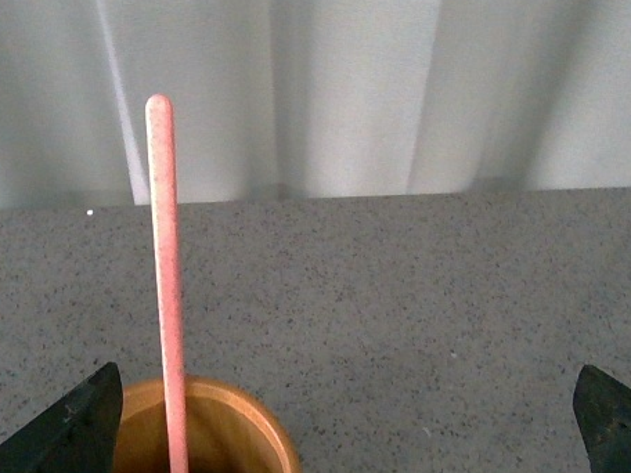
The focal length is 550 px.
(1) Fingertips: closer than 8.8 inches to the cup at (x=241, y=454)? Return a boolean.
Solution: True
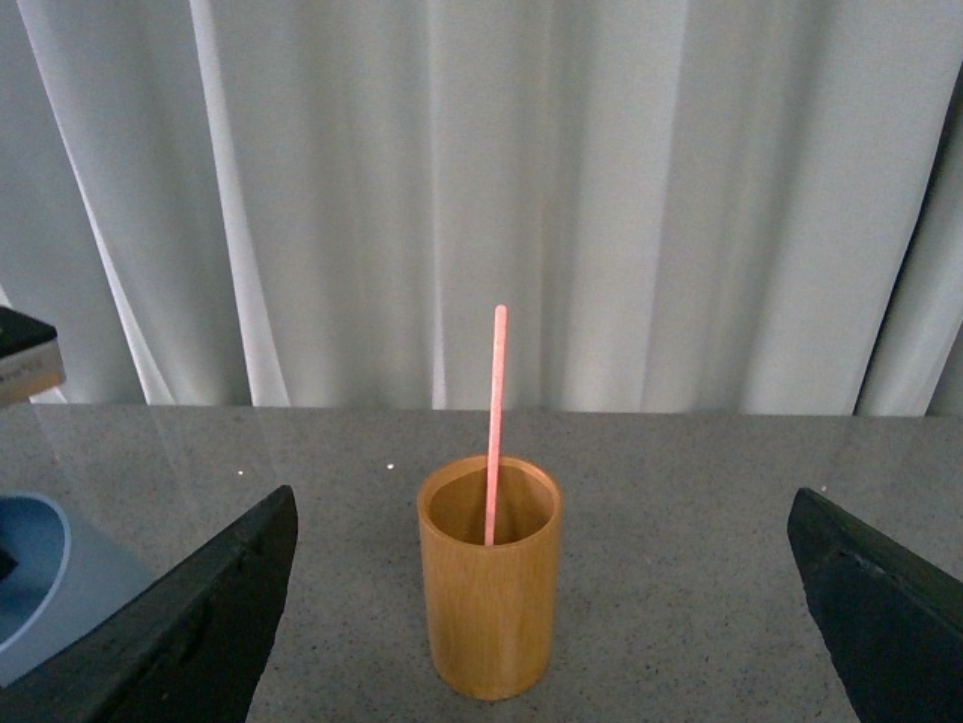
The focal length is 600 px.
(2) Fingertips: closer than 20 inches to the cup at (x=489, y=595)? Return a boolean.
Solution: True
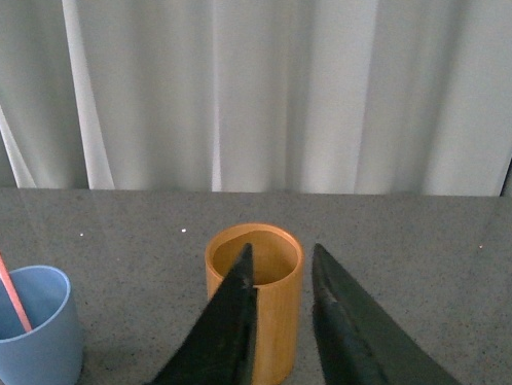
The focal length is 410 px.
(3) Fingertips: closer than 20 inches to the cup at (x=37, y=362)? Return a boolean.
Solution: True
